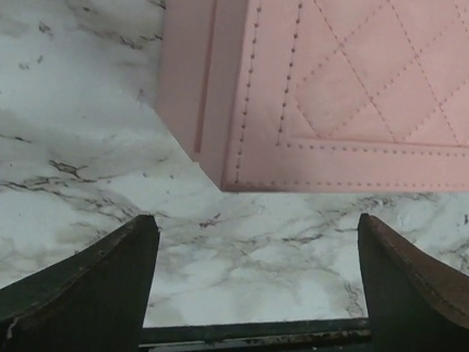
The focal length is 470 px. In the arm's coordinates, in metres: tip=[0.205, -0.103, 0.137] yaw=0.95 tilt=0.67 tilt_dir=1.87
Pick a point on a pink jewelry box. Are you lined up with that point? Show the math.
Pink jewelry box: at (418, 41)
Going straight down, the gripper lands at: (163, 126)
Error right in the image ≈ 0.071 m
Error up in the image ≈ 0.052 m
Image right, in the arm's axes = (cos(yaw), sin(yaw)) = (cos(0.95), sin(0.95)) = (0.582, 0.813)
Image up, in the arm's axes = (-sin(yaw), cos(yaw)) = (-0.813, 0.582)
Move = error right × image right + error up × image up = 0.071 × (0.582, 0.813) + 0.052 × (-0.813, 0.582) = (-0.001, 0.088) m
Goal = tip + move = (0.205, -0.103) + (-0.001, 0.088) = (0.204, -0.015) m
Length of the move = √((-0.001)² + 0.088²) = 0.088 m
Lined up (within 0.02 m)? 0.088 ≥ 0.02, so no
